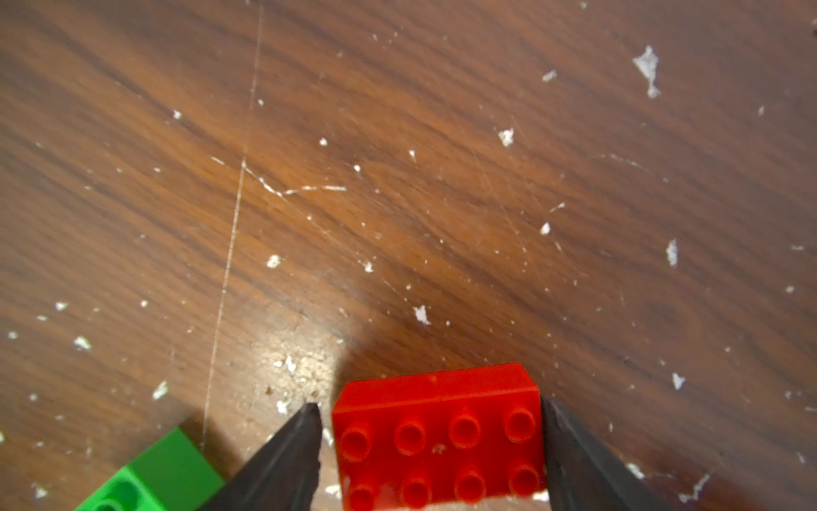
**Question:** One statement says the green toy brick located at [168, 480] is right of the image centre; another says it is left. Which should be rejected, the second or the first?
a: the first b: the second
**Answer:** a

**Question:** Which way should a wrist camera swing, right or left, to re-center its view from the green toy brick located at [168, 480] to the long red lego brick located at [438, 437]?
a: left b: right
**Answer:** b

